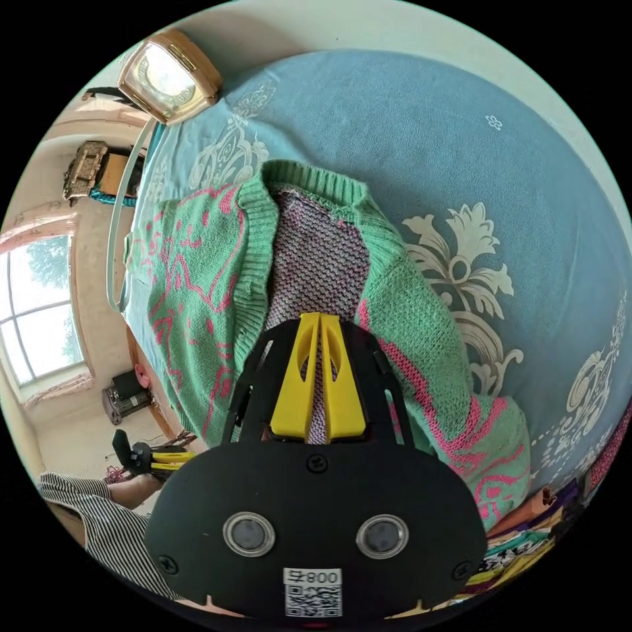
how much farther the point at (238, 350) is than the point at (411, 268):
13.2 centimetres
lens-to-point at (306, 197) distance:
16.1 centimetres
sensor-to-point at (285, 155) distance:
18.0 centimetres
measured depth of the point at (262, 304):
22.2 centimetres
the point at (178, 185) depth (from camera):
28.6 centimetres
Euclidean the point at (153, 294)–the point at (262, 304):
30.6 centimetres
